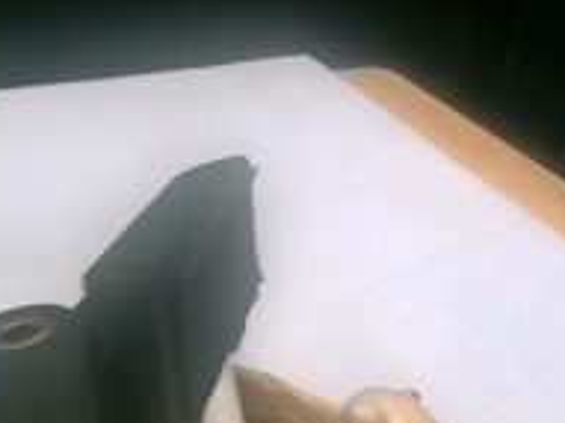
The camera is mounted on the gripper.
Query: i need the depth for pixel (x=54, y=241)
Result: ~35.0 cm.
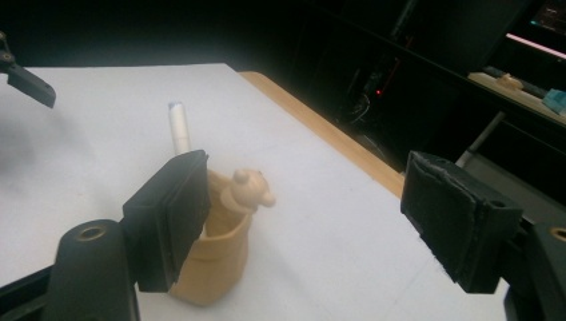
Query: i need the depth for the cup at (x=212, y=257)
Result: ~18.8 cm.
